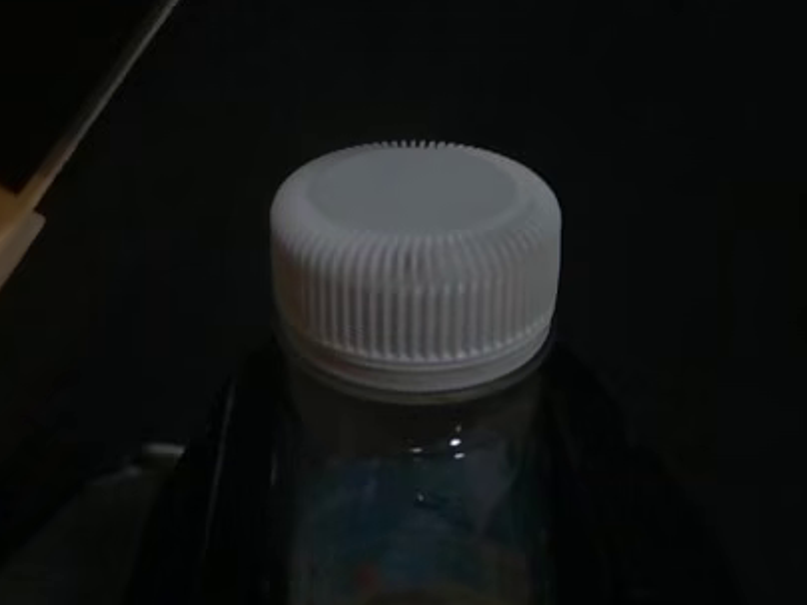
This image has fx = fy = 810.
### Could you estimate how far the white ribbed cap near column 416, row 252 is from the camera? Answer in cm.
6.9

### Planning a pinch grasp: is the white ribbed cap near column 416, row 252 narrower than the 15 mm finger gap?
No.

